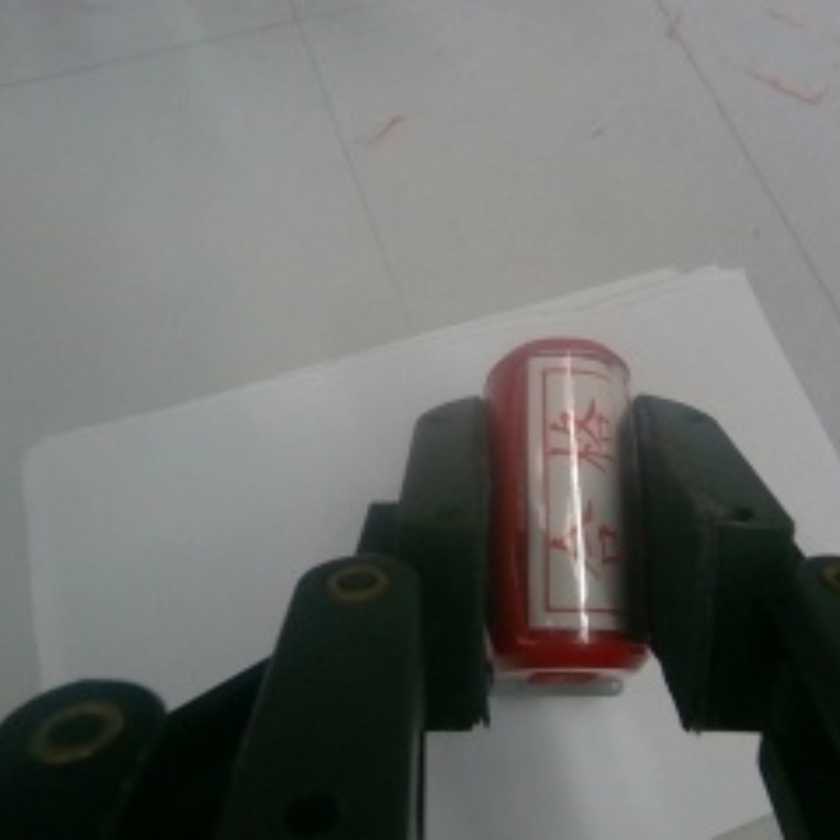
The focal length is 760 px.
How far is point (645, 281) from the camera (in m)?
0.169
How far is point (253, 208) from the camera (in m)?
0.170
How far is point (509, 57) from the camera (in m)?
0.190
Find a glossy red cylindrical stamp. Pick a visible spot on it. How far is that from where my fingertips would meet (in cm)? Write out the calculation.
Where the fingertips would meet: at (552, 463), depth ≈ 11.2 cm
Glossy red cylindrical stamp: at (561, 547), depth ≈ 9.0 cm
Ahead = object depth - fingertip depth = 9.0 - 11.2 = -2.2 cm
Right of the fingertips ≈ -0.1 cm
Down from the fingertips ≈ 0.9 cm
Total distance = √(ahead² + right² + down²) = √((-2.2)² + (-0.1)² + 0.9²) = 2.4 cm
